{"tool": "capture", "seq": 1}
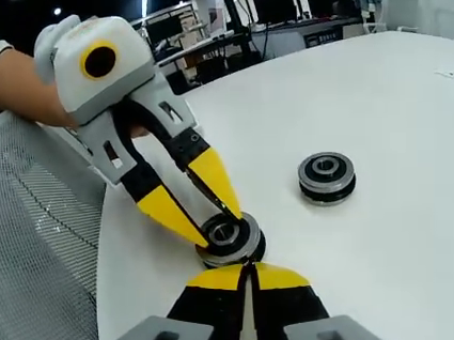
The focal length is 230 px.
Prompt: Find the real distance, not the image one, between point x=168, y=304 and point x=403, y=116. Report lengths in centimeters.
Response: 28.7

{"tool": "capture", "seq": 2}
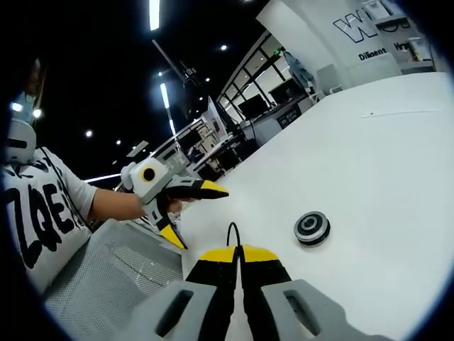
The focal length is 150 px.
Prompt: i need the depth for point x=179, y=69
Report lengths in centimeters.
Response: 49.4

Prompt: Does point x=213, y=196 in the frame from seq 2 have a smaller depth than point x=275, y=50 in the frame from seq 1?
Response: yes

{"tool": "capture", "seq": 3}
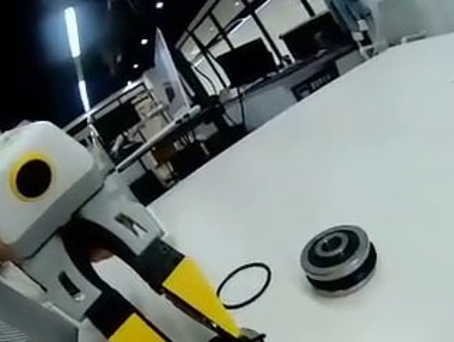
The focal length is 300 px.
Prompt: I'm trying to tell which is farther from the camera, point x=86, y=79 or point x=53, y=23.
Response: point x=86, y=79

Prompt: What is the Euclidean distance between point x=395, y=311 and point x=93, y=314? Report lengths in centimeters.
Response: 15.0

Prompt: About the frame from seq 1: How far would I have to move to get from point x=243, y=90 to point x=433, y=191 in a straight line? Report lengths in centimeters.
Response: 38.3

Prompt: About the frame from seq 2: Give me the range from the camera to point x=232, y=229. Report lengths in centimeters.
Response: 27.6

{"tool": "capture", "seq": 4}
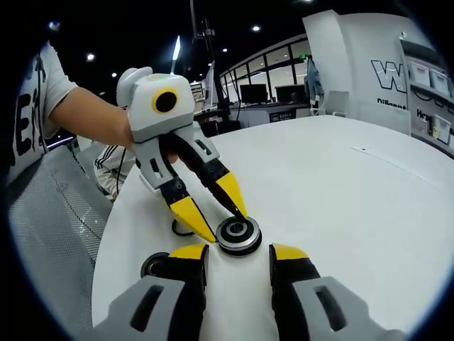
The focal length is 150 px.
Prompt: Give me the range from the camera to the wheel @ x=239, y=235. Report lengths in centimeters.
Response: 12.7

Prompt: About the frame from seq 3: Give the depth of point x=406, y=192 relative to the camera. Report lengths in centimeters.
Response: 18.9

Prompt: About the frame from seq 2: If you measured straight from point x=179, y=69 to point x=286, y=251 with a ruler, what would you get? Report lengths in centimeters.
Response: 70.2

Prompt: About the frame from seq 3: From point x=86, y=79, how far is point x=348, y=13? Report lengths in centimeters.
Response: 373.5

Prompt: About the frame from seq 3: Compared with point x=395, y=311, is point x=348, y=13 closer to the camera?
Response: no

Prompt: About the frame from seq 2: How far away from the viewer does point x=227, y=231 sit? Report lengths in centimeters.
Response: 27.9

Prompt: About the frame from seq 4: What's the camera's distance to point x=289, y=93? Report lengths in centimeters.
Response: 251.8

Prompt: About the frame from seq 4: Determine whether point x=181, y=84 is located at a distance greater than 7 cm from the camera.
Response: yes

